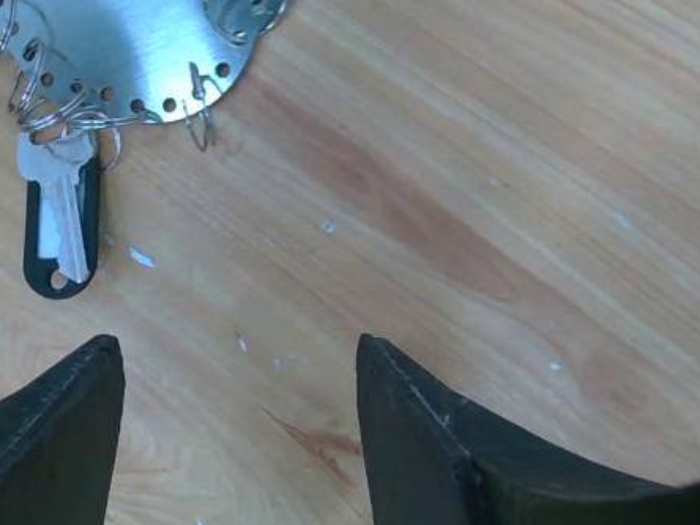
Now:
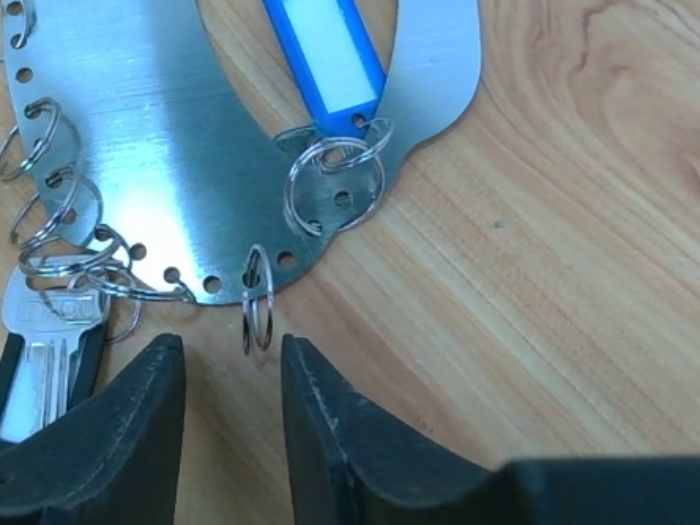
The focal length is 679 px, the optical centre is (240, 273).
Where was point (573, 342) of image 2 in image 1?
[473, 78]
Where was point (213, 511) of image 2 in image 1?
[210, 278]
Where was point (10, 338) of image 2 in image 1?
[29, 184]
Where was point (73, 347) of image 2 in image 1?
[75, 180]
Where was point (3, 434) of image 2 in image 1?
[42, 254]
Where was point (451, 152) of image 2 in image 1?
out of view
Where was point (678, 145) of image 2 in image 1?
out of view
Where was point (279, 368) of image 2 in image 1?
[235, 158]
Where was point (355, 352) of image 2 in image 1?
[293, 131]
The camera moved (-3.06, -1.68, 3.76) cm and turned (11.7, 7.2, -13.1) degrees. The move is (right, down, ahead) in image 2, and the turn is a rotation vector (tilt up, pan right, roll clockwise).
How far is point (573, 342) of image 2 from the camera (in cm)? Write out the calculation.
Match in image 1: (473, 78)
Lens distortion: small
With the camera's turn undone = (473, 78) rotated by (-11.7, -7.2, 13.1) degrees = (396, 269)
Parallax in x = 396 - 573 = -177 px
Pixels from centre = 396 - 240 = 156 px
Depth = (focal length * move right - pixels from centre * move ahead) / parallax = (679 * (-3.06) - 156 * 3.76) / (-177) = (-2077.74 - 586.56) / (-177) = -2664.3 / (-177) = 15.1 cm
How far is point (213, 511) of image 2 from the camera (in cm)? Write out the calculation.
Match in image 1: (210, 278)
Lens distortion: small
With the camera's turn undone = (210, 278) rotated by (-11.7, -7.2, 13.1) degrees = (106, 402)
Parallax in y = 402 - 511 = -109 px
Pixels from centre = 402 - 273 = 129 px
Depth = (focal length * move down - pixels from centre * move ahead) / parallax = (679 * (-1.68) - 129 * 3.76) / (-109) = (-1140.72 - 485.04) / (-109) = -1625.76 / (-109) = 14.9 cm
